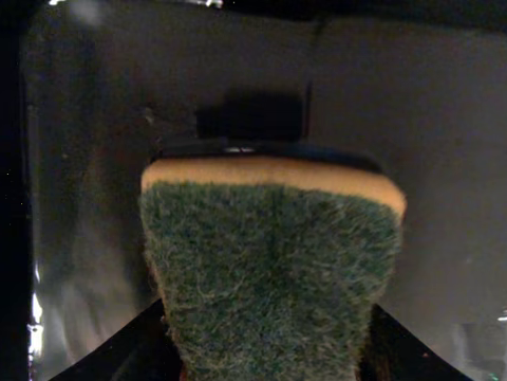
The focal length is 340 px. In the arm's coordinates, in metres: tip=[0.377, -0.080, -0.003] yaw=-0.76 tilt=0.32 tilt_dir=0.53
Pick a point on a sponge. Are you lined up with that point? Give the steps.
Sponge: pixel (262, 319)
Spot straight below the gripper: (263, 312)
Error right in the picture ≈ -0.001 m
Error up in the picture ≈ 0.010 m, ignoring height (the point only appears below the landing spot because of the viewpoint)
Picture right, in the arm's axes = (cos(yaw), sin(yaw)) = (cos(-0.76), sin(-0.76)) = (0.725, -0.689)
Picture up, in the arm's axes = (-sin(yaw), cos(yaw)) = (0.689, 0.725)
Move = error right × picture right + error up × picture up = -0.001 × (0.725, -0.689) + 0.010 × (0.689, 0.725) = (0.006, 0.008) m
Goal = tip + move = (0.377, -0.080) + (0.006, 0.008) = (0.383, -0.072) m
Distance to move = √(0.006² + 0.008²) = 0.010 m
Lined up (within 0.02 m)? 0.010 < 0.02, so yes
